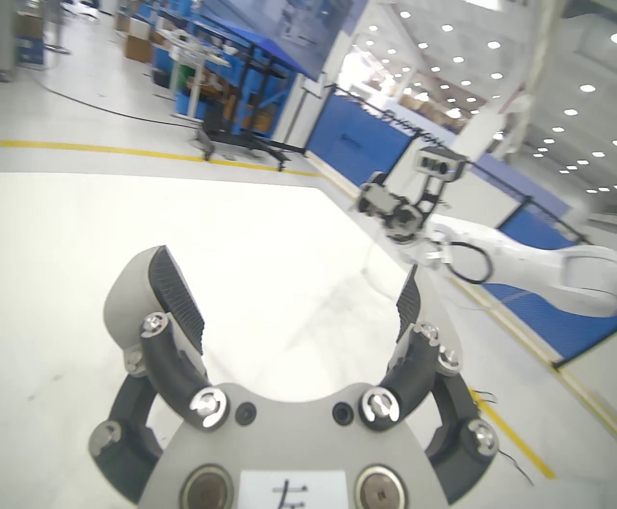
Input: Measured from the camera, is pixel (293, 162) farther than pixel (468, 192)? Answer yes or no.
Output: Yes
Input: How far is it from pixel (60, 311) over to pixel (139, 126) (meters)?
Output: 2.51 meters
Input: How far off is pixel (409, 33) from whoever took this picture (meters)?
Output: 4.47 meters
